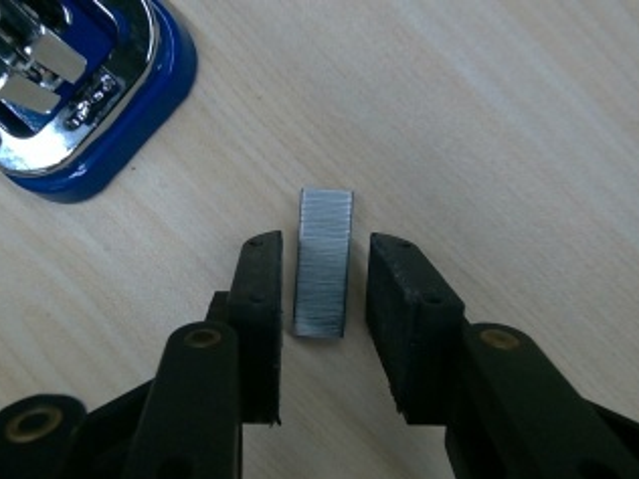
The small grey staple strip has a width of 1.3 cm.
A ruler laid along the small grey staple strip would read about 3.9 cm.
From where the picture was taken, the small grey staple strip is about 11.4 cm away.
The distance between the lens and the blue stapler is 10.0 cm.
